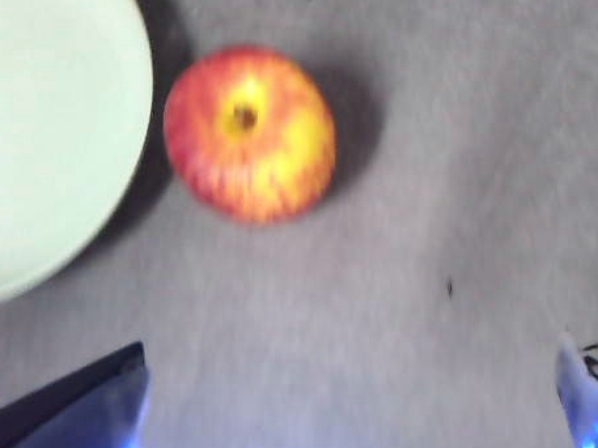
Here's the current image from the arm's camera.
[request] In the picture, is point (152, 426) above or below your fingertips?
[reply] Point (152, 426) appears below the fingertips in the picture.
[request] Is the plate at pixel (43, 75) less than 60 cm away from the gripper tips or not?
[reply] yes
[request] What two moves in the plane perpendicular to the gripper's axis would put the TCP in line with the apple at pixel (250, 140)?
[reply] Move the gripper 1.7 in to the left and 1.0 in up.
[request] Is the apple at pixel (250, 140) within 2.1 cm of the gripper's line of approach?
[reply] no
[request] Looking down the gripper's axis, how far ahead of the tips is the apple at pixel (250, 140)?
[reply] 4.8 in from the fingertips.
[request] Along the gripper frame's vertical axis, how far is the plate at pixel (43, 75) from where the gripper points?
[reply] The up/down offset of the plate at pixel (43, 75) from the tool axis, in the end effector's frame, is 1.7 in up.
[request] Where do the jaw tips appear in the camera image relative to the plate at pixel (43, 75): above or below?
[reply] In the camera image, the jaw tips are below the plate at pixel (43, 75).
